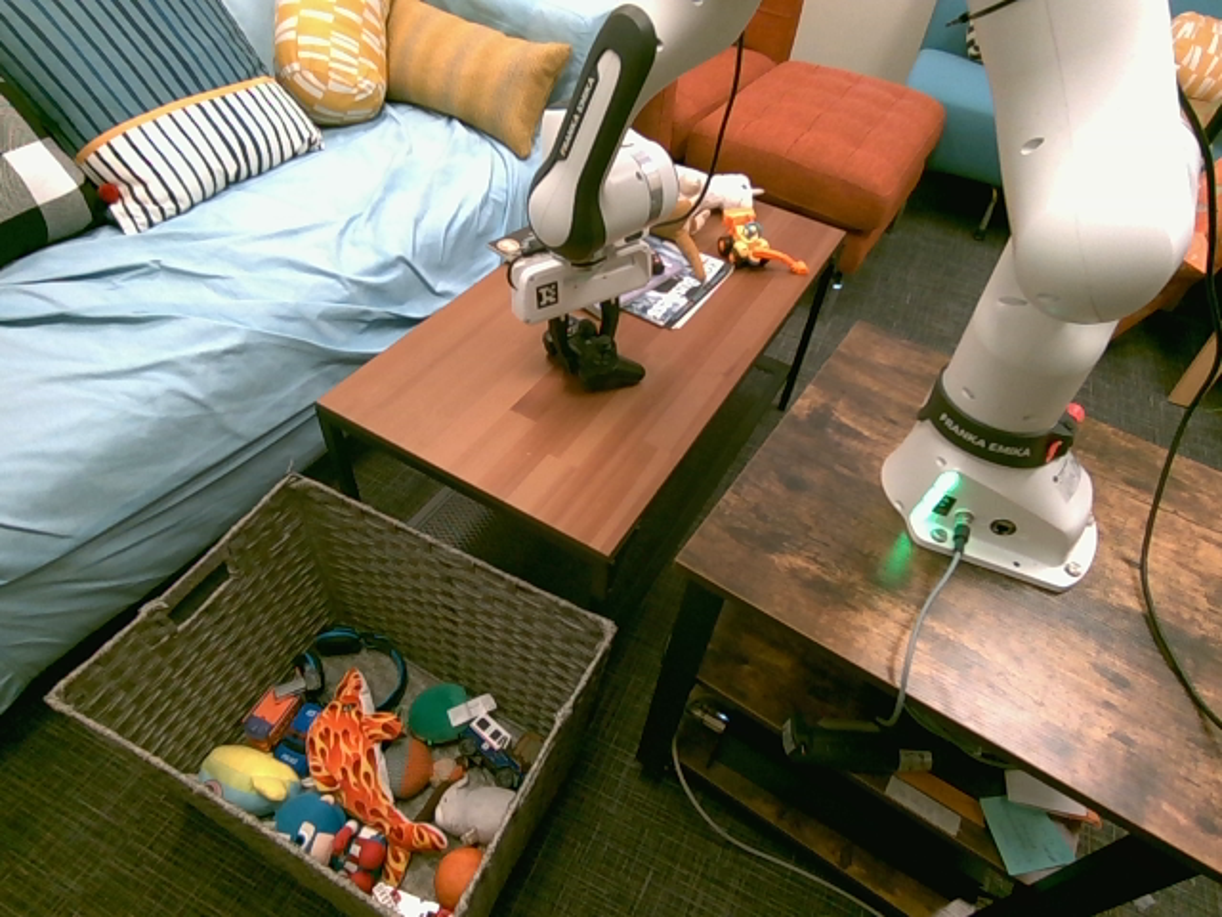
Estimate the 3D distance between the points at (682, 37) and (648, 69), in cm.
3.8
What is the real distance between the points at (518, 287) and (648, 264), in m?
0.186
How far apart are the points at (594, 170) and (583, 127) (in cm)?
4.0
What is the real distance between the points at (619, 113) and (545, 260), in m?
0.276
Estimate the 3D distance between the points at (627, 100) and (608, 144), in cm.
4.4
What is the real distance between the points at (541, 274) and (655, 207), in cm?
17.8
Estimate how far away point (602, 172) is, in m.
0.721
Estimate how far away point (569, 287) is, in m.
0.959
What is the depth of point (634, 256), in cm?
98.9
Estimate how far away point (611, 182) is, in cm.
73.9
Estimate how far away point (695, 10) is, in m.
0.631
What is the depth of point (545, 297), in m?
0.946
